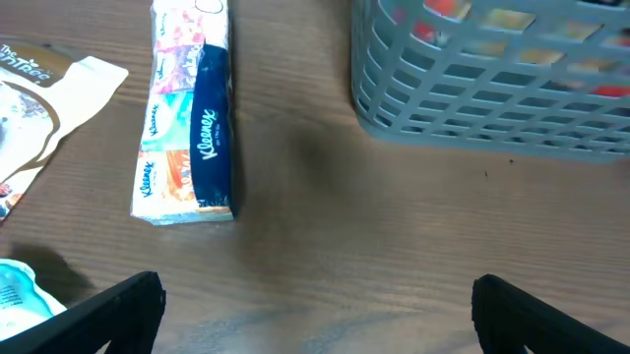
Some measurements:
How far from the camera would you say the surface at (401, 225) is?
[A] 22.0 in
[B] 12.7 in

B

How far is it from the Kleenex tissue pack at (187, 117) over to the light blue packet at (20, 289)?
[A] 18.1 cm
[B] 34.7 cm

A

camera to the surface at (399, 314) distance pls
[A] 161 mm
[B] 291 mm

B

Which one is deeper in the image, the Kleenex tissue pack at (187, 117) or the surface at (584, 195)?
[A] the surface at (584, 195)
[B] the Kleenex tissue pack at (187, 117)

A

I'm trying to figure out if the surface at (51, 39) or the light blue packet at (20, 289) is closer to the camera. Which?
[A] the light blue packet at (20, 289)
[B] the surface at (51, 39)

A

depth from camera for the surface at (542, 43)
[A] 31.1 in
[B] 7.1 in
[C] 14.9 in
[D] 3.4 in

B

